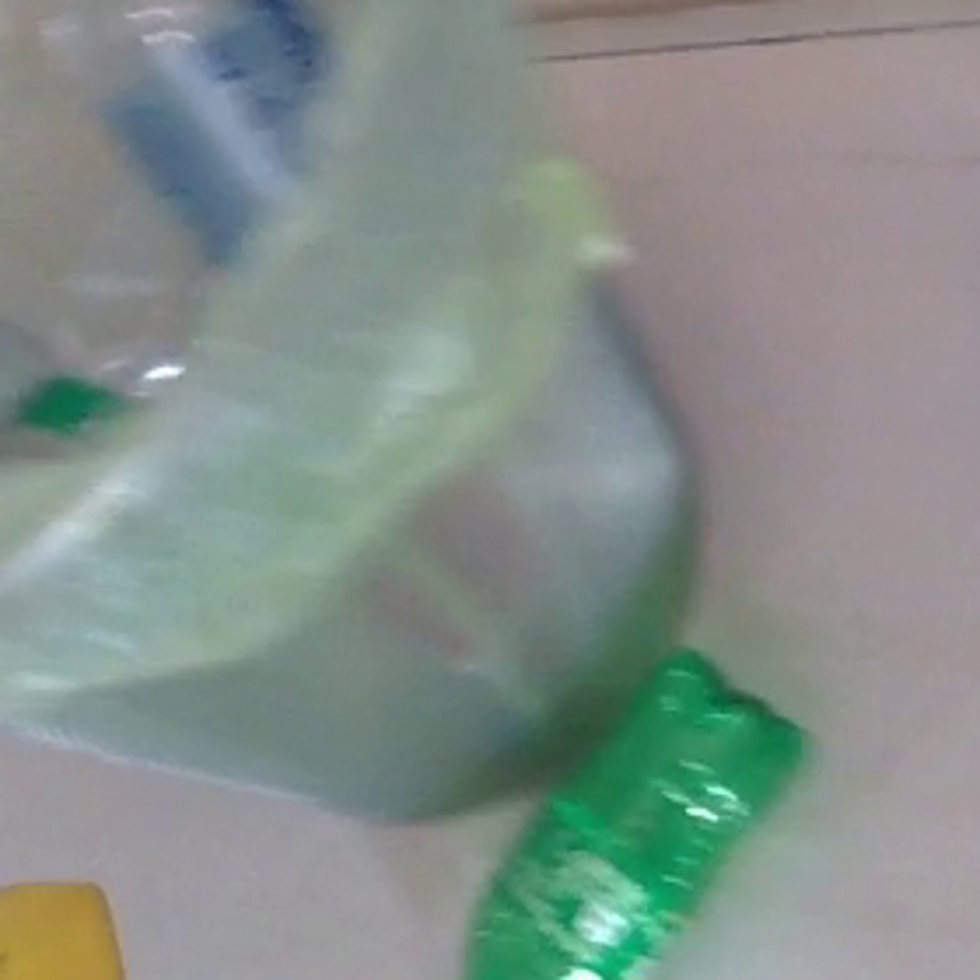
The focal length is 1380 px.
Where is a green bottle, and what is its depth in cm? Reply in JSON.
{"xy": [607, 876], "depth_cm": 41.1}
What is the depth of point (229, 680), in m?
0.333
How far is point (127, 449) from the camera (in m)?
0.230
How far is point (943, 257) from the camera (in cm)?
52.4
